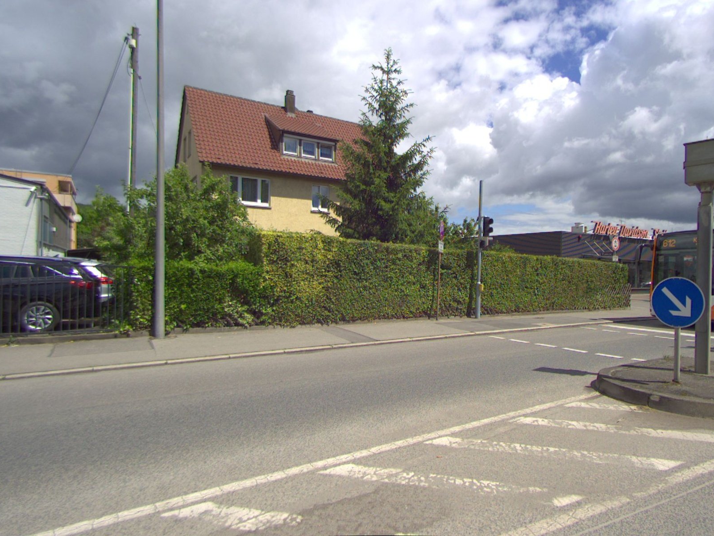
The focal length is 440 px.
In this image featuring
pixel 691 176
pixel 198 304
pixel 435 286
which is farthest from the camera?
pixel 435 286

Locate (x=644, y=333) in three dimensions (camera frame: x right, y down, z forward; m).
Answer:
(7.17, 1.58, 10.50)

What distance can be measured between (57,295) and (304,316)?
5.05m

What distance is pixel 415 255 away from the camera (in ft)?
42.0

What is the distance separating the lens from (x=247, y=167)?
23.2 meters

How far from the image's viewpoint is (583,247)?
30.9 m

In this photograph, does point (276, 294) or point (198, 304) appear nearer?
point (198, 304)

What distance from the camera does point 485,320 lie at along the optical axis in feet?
41.0

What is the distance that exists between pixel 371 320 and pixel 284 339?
3.28 meters

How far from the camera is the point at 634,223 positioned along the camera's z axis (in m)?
33.9

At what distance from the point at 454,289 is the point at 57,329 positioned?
1002 cm

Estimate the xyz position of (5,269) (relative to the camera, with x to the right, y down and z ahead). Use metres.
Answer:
(-6.11, 0.03, 8.10)

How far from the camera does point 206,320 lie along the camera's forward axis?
32.5ft

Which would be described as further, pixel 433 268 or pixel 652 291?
pixel 433 268

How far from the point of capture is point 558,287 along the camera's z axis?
16478 millimetres

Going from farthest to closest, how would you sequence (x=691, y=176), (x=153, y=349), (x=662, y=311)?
(x=153, y=349) → (x=691, y=176) → (x=662, y=311)

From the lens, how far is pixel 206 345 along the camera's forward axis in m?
8.36

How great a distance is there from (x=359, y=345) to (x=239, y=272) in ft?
10.8

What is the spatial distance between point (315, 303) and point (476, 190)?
641cm

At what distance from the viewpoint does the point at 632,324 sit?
12.4 m

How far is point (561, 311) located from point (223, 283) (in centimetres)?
1165

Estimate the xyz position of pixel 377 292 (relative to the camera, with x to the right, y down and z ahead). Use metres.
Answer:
(0.58, 0.64, 12.06)
